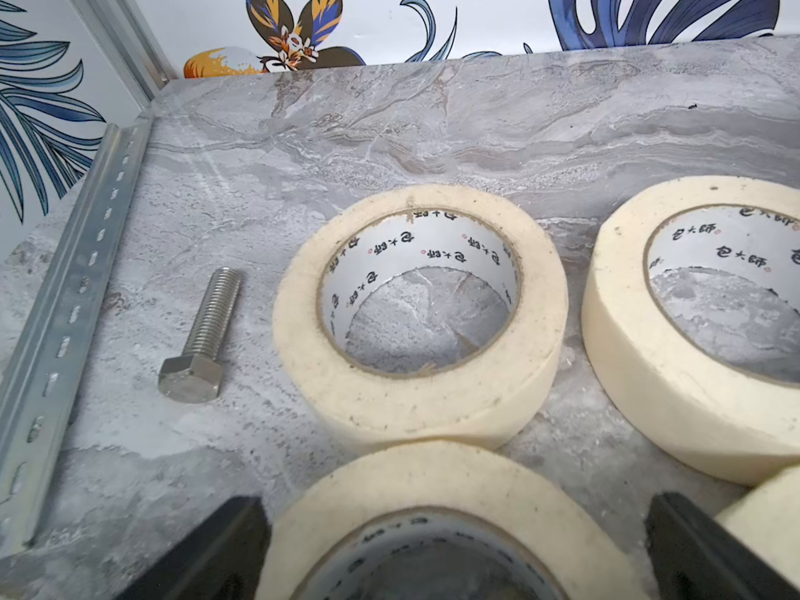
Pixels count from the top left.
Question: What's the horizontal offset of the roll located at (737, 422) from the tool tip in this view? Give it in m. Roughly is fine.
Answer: Right: 0.08 m.

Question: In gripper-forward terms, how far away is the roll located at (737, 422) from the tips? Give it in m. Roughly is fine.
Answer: Around 0.03 m.

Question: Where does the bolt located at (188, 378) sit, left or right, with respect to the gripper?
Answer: Left.

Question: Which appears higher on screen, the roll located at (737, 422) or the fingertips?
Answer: The roll located at (737, 422).

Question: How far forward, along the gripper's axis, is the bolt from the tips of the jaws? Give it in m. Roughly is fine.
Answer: Around 0.07 m.

